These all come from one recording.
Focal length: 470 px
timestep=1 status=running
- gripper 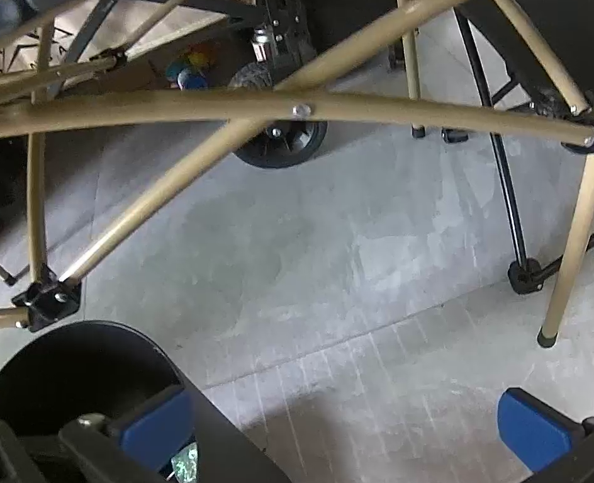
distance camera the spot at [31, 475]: about 6.3 centimeters
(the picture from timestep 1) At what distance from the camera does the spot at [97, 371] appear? about 34.1 centimeters
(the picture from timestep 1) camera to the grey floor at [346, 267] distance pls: about 62.9 centimeters
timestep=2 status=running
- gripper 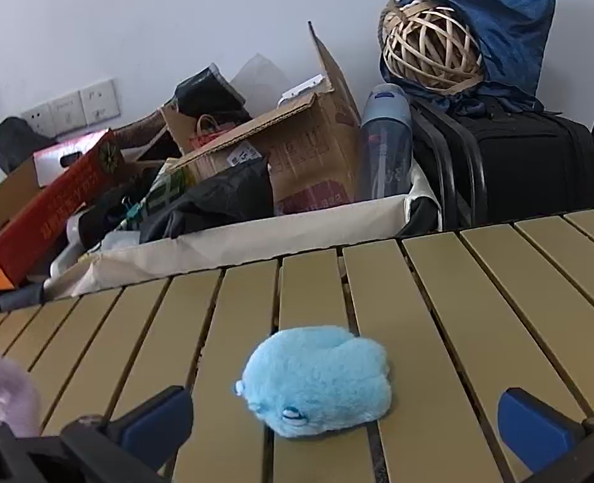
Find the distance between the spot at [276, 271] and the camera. about 44.9 centimeters
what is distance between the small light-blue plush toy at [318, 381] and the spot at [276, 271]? about 21.9 centimeters
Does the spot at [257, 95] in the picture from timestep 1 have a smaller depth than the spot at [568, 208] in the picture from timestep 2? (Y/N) Y
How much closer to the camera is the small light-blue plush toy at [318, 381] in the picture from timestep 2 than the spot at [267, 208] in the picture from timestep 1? 50.3 centimeters
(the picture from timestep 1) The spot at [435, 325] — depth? about 54.0 centimeters
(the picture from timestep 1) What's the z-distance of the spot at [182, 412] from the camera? about 11.6 centimeters
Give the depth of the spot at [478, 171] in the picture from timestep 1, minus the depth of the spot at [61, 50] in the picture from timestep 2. -22.2 centimeters
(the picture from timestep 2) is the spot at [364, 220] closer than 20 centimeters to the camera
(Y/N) N
